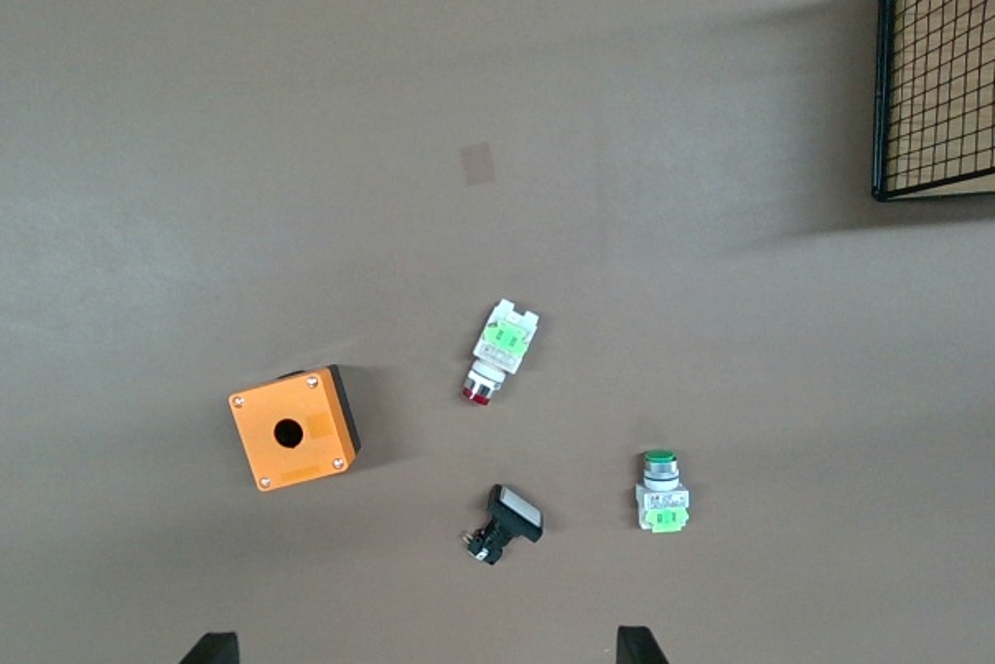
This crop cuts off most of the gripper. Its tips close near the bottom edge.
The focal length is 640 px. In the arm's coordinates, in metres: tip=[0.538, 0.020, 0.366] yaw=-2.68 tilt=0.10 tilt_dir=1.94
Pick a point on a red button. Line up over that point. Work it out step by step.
Red button: pixel (499, 350)
Going straight down, the gripper lands at: (464, 395)
Offset right in the picture ~ 0.030 m
Offset up in the picture ~ 0.040 m
Picture right, in the arm's axes = (cos(yaw), sin(yaw)) = (cos(-2.68), sin(-2.68)) = (-0.895, -0.445)
Picture up, in the arm's axes = (-sin(yaw), cos(yaw)) = (0.445, -0.895)
Move = offset right * picture right + offset up * picture up = 0.030 * (-0.895, -0.445) + 0.040 * (0.445, -0.895) = (-0.009, -0.049) m
Goal = tip + move = (0.538, 0.020) + (-0.009, -0.049) = (0.529, -0.029) m
Distance to move = sqrt((-0.009)**2 + (-0.049)**2) = 0.050 m
Lined up before the move (within 0.02 m)? 0.050 >= 0.02, so no
